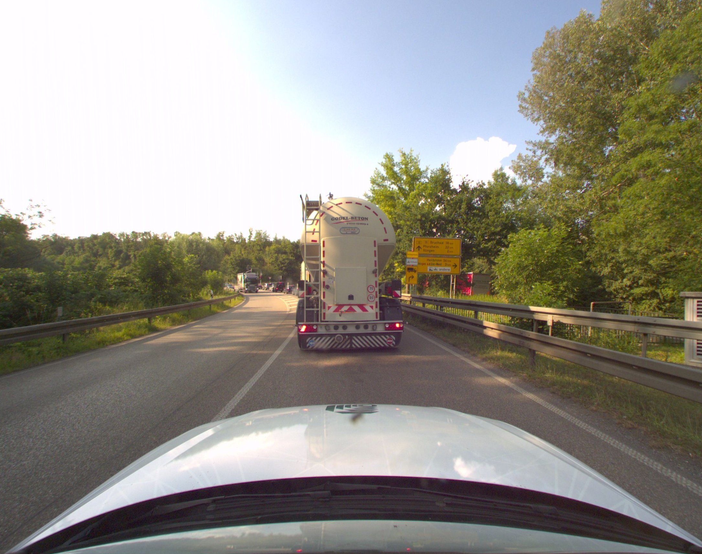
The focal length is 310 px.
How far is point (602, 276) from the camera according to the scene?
79.5 ft

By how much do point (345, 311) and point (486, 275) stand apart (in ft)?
126

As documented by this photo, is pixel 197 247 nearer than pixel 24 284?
No

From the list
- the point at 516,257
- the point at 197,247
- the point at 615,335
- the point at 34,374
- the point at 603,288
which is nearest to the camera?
the point at 34,374

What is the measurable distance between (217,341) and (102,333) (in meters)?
3.31

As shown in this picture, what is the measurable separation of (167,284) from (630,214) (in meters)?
26.3

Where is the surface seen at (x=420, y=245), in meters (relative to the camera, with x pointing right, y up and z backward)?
(3.92, 1.75, -17.80)

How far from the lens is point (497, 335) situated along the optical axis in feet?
21.8

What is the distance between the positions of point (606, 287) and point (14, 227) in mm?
38037

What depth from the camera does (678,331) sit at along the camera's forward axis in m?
5.57

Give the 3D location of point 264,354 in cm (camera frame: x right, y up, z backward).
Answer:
(-196, -173, -696)

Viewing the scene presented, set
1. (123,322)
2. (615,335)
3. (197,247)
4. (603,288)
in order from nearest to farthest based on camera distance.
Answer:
(615,335)
(123,322)
(603,288)
(197,247)

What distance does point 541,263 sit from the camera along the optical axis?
47.0 ft

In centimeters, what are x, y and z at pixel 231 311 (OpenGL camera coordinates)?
(-808, -228, -2087)

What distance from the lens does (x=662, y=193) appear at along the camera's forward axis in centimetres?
960

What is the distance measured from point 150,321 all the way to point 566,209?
101 ft

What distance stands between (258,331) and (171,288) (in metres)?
10.3

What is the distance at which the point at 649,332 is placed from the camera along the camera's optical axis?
5857mm

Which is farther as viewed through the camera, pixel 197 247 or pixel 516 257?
pixel 197 247

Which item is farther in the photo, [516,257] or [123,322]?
[516,257]

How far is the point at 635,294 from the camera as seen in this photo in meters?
21.4

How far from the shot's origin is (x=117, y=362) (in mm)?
6466

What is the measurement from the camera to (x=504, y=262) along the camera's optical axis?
610 inches
